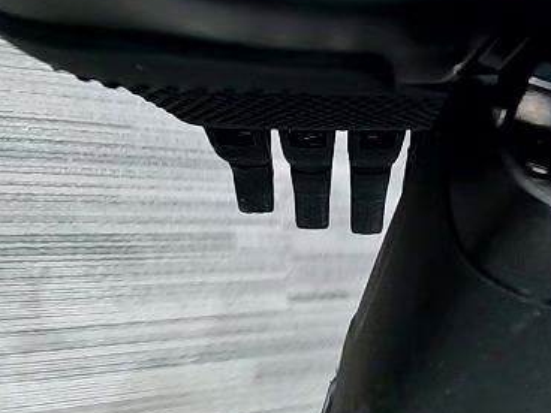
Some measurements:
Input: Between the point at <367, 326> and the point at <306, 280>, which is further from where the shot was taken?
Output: the point at <306, 280>
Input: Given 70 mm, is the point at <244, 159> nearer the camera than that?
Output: no
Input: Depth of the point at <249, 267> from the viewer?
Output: 584 mm
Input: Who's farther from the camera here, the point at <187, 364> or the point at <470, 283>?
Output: the point at <187, 364>
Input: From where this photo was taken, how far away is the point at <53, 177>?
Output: 557 mm
